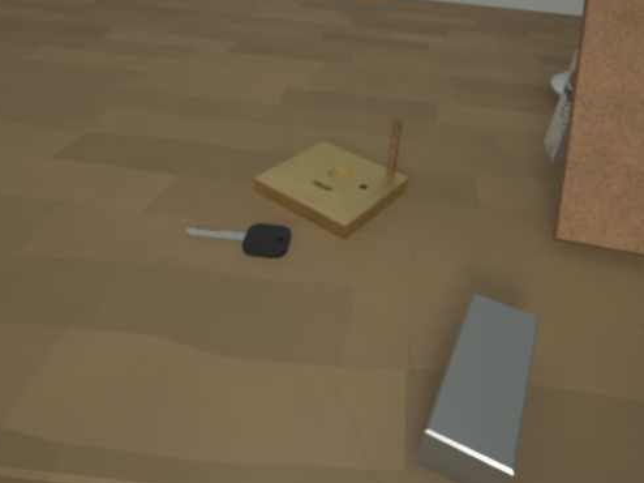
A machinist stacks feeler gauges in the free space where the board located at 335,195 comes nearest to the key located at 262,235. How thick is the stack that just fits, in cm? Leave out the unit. 1.6
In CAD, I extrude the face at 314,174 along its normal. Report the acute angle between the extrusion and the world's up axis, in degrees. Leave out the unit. 0
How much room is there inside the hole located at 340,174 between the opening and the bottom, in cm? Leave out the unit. 0.4
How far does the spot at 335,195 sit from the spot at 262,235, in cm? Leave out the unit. 5.3
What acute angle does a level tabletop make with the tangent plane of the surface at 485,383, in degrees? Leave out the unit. 0
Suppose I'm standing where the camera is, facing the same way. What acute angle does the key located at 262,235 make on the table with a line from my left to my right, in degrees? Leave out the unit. 7
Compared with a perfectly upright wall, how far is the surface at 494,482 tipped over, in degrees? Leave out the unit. 0
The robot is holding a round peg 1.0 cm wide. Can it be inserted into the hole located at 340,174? yes
